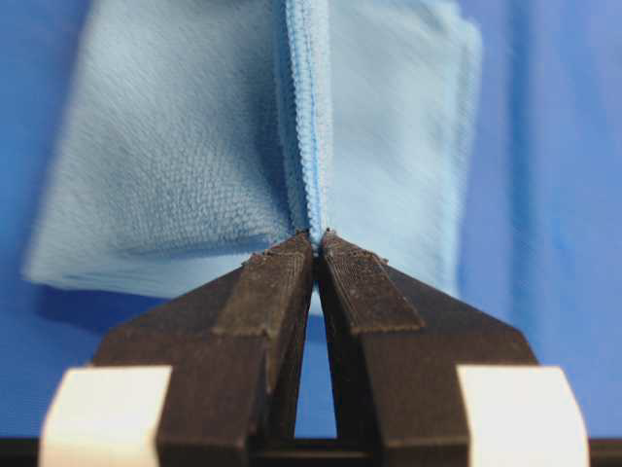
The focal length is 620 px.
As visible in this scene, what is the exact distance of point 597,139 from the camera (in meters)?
0.262

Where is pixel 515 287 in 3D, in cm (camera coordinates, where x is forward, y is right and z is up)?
(24.2, 8.4, -2.3)

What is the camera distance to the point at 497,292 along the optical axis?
0.788ft

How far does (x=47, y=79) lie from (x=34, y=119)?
0.057ft

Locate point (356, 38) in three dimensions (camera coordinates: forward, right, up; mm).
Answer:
(248, 23, 77)

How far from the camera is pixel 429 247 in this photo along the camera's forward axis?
0.240 meters

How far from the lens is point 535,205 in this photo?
25.1 centimetres

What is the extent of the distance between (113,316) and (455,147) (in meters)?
0.149

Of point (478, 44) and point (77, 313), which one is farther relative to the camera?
point (478, 44)

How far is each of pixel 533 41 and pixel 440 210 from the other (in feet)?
0.304

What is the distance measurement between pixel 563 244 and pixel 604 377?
0.175 feet

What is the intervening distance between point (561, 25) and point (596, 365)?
0.148 meters

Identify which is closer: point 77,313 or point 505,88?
point 77,313

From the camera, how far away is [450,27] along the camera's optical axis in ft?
0.859

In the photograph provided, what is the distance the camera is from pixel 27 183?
0.233m

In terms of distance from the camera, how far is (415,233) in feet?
0.787

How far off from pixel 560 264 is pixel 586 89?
0.265 ft

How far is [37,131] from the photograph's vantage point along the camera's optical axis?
0.780 ft

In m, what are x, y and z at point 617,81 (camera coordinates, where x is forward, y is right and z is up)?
(0.270, 0.140, 0.065)

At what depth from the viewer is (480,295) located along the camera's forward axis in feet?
0.785
